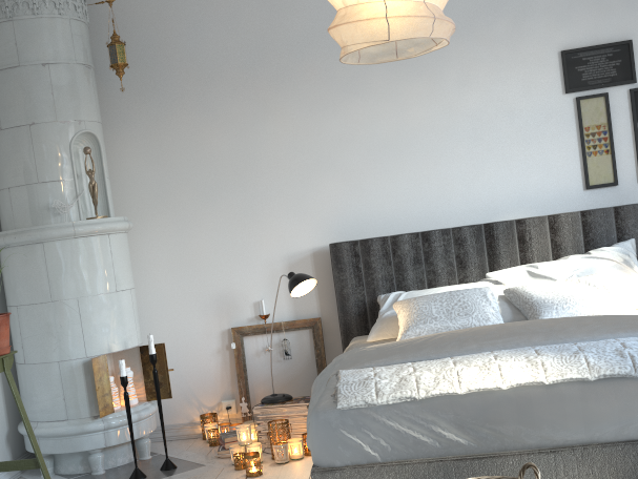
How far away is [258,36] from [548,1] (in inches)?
62.9

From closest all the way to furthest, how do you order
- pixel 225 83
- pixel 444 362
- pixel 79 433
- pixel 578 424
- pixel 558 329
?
pixel 578 424, pixel 444 362, pixel 558 329, pixel 79 433, pixel 225 83

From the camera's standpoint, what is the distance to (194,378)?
216 inches

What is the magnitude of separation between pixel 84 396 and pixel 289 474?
1187mm

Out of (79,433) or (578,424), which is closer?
(578,424)

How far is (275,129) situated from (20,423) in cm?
219

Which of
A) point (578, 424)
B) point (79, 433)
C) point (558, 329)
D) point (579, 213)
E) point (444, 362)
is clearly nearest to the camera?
point (578, 424)

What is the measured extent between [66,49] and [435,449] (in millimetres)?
2986

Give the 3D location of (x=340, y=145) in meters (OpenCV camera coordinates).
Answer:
(0.12, -0.53, 5.36)

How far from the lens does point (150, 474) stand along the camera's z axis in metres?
4.69

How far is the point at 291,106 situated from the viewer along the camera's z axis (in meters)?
5.38

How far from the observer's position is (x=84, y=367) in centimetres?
477

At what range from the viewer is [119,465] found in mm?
4928

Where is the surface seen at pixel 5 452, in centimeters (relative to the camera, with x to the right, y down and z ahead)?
(-172, 117, 496)

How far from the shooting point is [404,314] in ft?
15.0

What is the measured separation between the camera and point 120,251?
4.99 meters

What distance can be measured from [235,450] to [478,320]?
1370 mm

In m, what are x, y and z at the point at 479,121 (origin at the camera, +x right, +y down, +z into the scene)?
(0.88, -0.65, 5.28)

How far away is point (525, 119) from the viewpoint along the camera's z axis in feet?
17.2

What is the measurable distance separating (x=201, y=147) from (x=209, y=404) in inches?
59.9

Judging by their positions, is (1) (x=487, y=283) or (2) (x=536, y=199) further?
(2) (x=536, y=199)

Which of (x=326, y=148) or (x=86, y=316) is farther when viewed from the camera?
(x=326, y=148)

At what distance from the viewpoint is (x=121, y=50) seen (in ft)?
16.8
